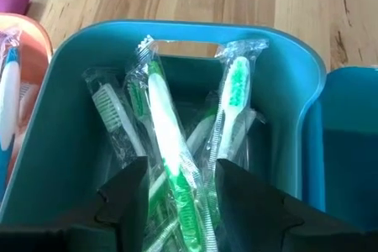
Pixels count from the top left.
Only counting the approach direction, the green toothbrush near (169, 155) is forward of the fingertip plane by 0.04 m.
